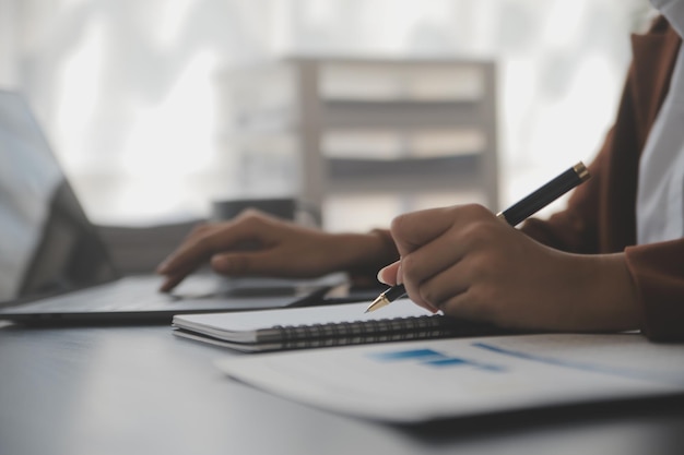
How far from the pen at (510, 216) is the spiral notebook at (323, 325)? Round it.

6 inches.

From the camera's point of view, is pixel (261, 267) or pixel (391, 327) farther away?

Pixel (261, 267).

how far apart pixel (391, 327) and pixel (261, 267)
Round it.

14 inches.

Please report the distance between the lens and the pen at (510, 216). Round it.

30 inches.

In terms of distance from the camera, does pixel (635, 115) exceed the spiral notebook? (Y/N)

Y.

